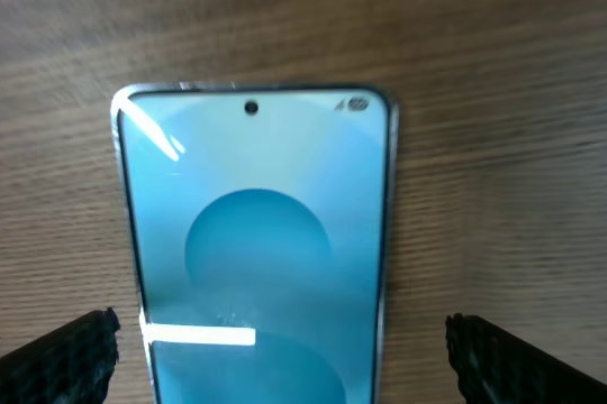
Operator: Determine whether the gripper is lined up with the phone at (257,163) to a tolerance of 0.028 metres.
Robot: no
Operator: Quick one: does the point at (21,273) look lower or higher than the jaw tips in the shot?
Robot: higher
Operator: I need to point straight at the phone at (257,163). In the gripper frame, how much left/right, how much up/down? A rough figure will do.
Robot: 0.01 metres left, 0.04 metres up
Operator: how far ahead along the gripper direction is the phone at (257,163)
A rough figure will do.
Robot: roughly 0.02 metres
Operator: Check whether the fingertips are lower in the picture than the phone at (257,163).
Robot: yes
